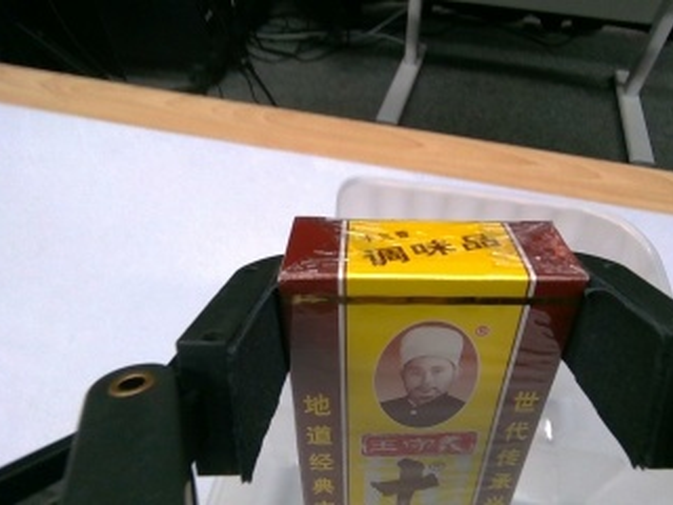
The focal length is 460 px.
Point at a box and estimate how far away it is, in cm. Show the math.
Pixel: (430, 304)
Endpoints: (291, 360), (558, 360)
Apparent size = 558 − 291 = 267 px
Actual size ≈ 5.3 cm
Depth = focal length × actual size ÷ apparent size = 460 × 5.3 ÷ 267 = 9.1 cm
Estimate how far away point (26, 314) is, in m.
0.246
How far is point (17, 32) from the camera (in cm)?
113.2
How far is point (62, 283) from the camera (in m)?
0.259
